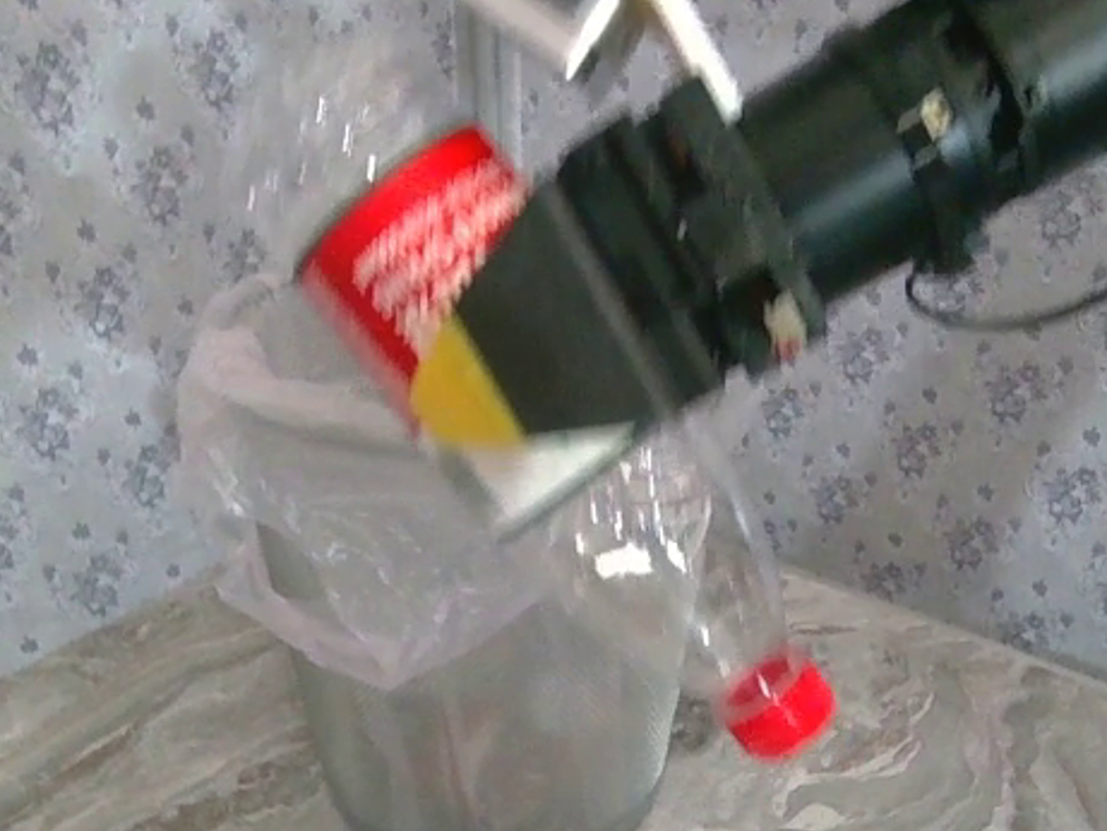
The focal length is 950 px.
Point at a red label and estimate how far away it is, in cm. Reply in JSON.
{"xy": [395, 265], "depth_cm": 23.0}
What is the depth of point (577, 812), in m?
0.497
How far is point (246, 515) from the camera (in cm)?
33.1
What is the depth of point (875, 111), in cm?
20.7
